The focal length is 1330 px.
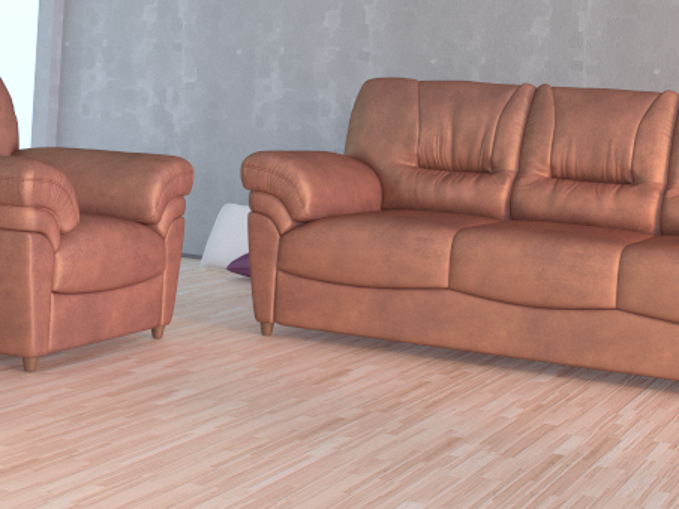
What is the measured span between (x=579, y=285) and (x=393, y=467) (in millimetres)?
1312

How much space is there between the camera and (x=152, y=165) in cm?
445

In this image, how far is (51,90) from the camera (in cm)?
707

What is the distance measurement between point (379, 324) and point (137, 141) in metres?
2.81

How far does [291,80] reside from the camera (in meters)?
6.54

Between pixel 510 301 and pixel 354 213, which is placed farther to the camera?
pixel 354 213

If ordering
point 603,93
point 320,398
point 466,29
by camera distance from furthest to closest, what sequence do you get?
point 466,29
point 603,93
point 320,398

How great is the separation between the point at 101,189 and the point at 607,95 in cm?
192

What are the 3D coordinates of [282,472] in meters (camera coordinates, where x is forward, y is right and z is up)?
(3.05, -0.13, -0.49)

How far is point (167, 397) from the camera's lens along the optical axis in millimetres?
3717

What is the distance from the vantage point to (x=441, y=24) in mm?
6197

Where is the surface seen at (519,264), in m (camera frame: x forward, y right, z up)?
(4.30, 0.58, -0.03)

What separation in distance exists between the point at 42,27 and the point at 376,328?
3355 millimetres

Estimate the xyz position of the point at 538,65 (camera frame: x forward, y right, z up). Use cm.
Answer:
(602, 91, 87)

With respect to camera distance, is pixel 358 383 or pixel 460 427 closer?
pixel 460 427

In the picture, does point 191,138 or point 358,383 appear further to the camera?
point 191,138

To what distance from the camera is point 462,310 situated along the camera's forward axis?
14.5ft

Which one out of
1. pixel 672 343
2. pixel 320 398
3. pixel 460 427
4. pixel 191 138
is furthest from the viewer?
pixel 191 138

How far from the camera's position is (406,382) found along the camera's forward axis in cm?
411

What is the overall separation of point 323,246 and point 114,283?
29.9 inches

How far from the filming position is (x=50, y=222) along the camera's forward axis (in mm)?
3872

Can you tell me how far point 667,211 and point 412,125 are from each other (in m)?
1.06

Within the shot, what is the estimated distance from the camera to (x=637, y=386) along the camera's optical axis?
14.0 feet
